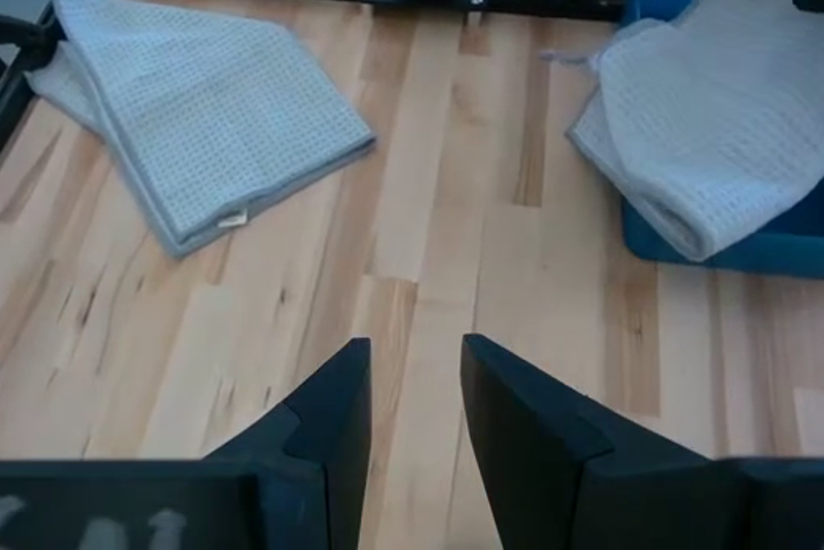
(1) What is the light grey towel @ (x=200, y=89)'s position relative to the fingertips, in the tool frame, in centimeters? Return JSON. Use signs: + is left and up and forward.
Solution: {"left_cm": 16.8, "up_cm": 5.1, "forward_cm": 41.3}
(2) Estimate the distance between the camera and the white tag @ (x=236, y=219). Measure in centimeters. Return JSON.
Solution: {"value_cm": 42.9}
